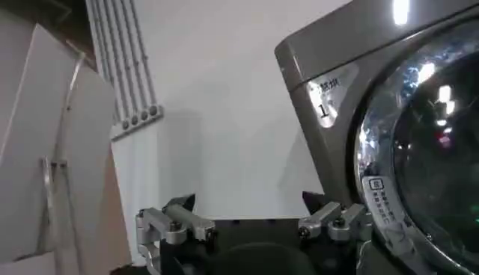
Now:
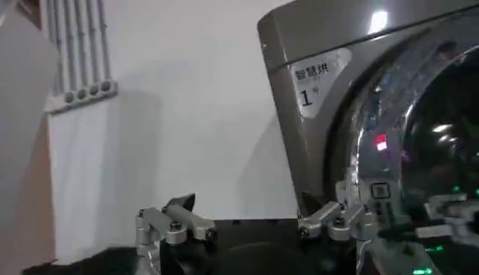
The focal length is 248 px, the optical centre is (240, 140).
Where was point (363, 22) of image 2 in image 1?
[366, 38]
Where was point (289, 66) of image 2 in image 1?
[305, 84]
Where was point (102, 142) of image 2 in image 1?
[156, 159]
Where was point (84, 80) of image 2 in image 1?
[135, 107]
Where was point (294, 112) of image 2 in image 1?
[314, 124]
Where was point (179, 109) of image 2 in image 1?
[218, 122]
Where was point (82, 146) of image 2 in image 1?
[140, 164]
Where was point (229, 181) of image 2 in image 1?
[271, 184]
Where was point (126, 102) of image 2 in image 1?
[172, 122]
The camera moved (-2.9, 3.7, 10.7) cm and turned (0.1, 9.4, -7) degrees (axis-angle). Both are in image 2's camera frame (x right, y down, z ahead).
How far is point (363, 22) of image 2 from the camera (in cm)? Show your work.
In image 1: (366, 38)
Lens distortion: small
Corrected for the turn = (366, 38) rotated by (-0.1, -9.4, 7) degrees = (329, 58)
Parallax in y = 58 - 22 = 36 px
Pixels from centre = 58 - 140 = -82 px
Depth = (focal length * move down - pixels from centre * move ahead) / parallax = (248 * 3.7 - (-82) * 10.7) / 36 = (917.6 - (-877.4)) / 36 = 1795 / 36 = 49.9 cm
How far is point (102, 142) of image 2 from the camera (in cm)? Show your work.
In image 1: (156, 159)
Lens distortion: small
Corrected for the turn = (156, 159) rotated by (-0.1, -9.4, 7) degrees = (106, 147)
Parallax in y = 147 - 142 = 5 px, too small to triangulate
Depth: about 149.7 cm
